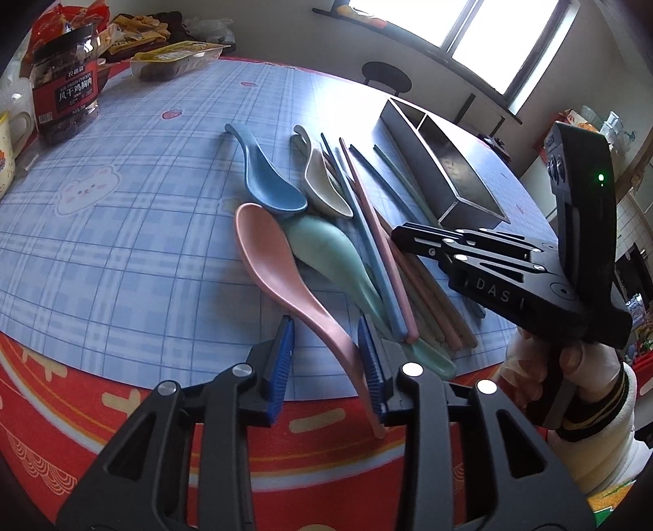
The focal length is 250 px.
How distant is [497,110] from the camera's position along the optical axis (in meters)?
1.173

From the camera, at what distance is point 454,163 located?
31.5 cm

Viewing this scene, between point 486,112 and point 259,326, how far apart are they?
1850 mm

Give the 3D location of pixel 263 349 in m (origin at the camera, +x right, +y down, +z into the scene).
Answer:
(-0.023, 0.032, 0.085)

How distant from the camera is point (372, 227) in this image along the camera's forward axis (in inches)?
7.17

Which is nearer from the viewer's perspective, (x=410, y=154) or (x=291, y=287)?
(x=291, y=287)

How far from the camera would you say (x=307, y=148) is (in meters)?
0.222

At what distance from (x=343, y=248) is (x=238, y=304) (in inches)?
2.71

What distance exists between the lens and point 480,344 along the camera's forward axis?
16.7 centimetres

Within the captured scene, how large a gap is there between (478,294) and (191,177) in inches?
8.30

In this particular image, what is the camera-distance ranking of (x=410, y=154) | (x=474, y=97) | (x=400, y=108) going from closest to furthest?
1. (x=410, y=154)
2. (x=400, y=108)
3. (x=474, y=97)

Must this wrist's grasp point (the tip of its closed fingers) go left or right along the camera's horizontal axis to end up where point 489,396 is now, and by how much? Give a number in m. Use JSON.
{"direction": "right", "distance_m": 0.048}

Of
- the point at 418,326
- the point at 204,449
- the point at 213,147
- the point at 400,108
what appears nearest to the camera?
the point at 204,449

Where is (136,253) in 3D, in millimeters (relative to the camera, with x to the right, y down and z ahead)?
(-116, -5, 122)

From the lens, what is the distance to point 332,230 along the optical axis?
6.05 inches

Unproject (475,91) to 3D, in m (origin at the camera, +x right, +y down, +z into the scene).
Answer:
(0.923, -1.056, 1.088)

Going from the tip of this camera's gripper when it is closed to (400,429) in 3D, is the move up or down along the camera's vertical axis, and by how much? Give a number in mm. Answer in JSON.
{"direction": "down", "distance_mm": 61}

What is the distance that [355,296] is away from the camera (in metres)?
0.148

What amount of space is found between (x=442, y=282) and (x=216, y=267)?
0.169 metres

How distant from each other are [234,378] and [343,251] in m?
0.099

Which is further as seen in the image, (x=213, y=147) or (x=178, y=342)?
(x=213, y=147)

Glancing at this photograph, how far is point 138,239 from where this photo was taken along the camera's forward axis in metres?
0.127

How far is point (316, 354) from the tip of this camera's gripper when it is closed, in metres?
0.016

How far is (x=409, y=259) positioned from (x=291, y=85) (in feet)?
1.229

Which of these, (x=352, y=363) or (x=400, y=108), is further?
(x=400, y=108)

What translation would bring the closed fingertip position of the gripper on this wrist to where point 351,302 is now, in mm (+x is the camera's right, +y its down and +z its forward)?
(16, -10, 23)

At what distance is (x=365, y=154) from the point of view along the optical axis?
0.272 meters
